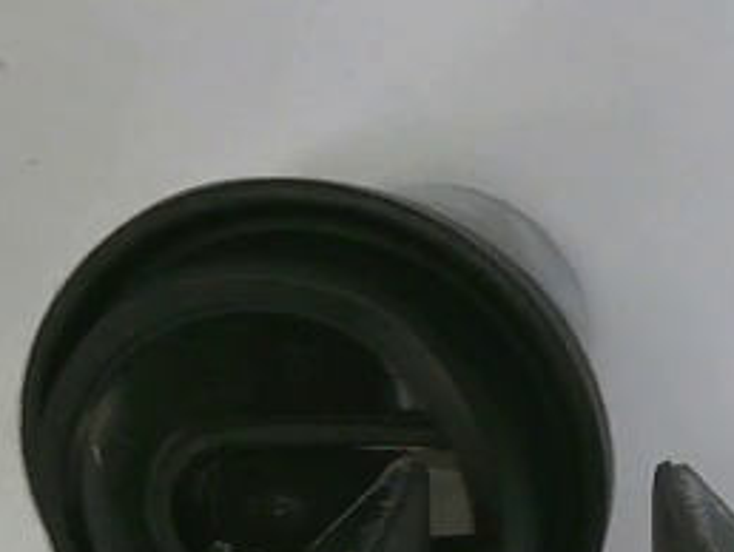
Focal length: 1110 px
farther from viewpoint the point at 402,396 vs the point at 274,38: the point at 274,38
camera range to the lidded coffee cup at 317,431: 15.0 cm
farther one between the point at 66,331 and the point at 44,21: the point at 44,21
